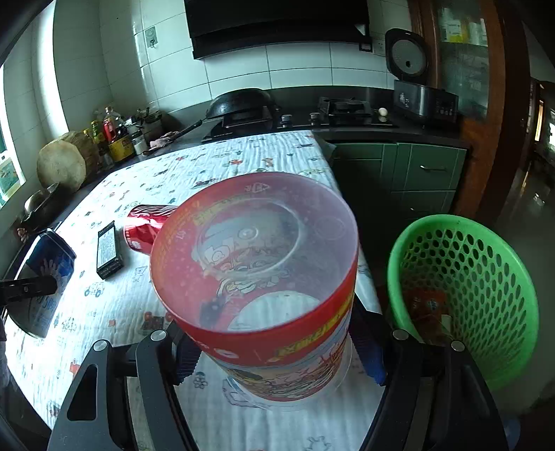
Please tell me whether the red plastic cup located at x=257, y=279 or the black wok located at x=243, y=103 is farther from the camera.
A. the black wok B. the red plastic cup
A. the black wok
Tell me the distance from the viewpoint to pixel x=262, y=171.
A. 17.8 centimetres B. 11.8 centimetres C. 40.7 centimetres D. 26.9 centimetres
C. 40.7 centimetres
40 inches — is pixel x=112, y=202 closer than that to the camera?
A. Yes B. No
A. Yes
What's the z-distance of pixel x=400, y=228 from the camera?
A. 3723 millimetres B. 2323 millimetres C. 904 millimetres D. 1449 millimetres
C. 904 millimetres
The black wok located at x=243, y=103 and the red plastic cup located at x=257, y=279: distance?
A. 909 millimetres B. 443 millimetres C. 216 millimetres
A. 909 millimetres
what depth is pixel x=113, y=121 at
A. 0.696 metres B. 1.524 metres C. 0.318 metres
A. 0.696 metres
